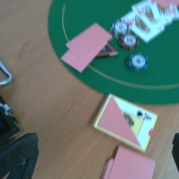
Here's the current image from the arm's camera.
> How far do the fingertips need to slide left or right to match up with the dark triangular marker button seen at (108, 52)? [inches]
right by 0.2
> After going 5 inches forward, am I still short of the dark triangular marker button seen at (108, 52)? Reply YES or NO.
YES
